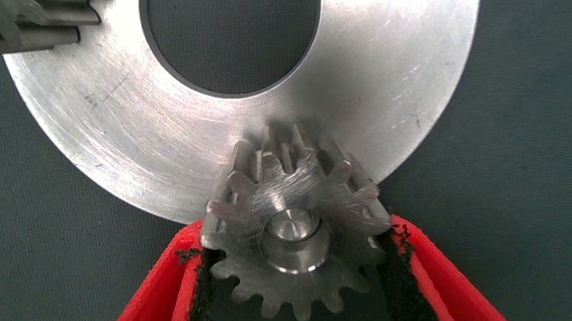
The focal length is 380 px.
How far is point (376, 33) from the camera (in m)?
0.107
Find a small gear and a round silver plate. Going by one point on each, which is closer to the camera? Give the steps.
Small gear: pixel (296, 217), depth ~ 8.6 cm
Round silver plate: pixel (377, 75), depth ~ 11.0 cm
Compare the depths: 8.6 < 11.0
Closer to the camera: small gear
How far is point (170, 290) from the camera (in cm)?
7.5
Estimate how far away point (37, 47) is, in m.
0.092
